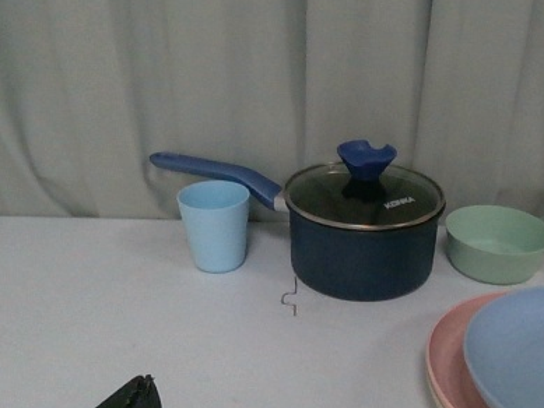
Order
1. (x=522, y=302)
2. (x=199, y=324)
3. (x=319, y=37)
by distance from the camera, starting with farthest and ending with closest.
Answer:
(x=319, y=37) → (x=199, y=324) → (x=522, y=302)

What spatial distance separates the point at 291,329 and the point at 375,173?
17.6 centimetres

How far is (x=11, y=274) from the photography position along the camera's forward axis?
625 mm

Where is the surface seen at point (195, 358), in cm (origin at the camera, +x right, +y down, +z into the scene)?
(-6.7, 13.6, 48.7)

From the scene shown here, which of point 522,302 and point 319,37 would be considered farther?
point 319,37

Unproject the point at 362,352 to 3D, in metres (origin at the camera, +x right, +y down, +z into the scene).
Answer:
(0.081, 0.132, 0.481)

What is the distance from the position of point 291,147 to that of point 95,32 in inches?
9.15

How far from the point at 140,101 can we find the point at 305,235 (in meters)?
0.245

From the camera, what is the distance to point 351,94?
61.8cm

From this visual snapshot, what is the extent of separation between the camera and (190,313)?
550 mm

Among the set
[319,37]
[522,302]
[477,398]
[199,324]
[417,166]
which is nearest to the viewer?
[477,398]

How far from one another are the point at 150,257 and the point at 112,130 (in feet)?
0.487

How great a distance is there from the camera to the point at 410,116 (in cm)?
62.6

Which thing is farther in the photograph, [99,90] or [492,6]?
[99,90]

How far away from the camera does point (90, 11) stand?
23.31 inches

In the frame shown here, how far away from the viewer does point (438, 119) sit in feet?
2.022

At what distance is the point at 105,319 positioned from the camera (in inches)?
21.56

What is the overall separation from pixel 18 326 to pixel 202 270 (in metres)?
0.186

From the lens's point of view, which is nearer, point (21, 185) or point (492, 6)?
point (492, 6)

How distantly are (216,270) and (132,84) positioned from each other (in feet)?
0.721

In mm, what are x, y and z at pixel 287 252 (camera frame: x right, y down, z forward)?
(19, 57, 652)

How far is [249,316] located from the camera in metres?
0.541

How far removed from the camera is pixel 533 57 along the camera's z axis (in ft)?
1.929
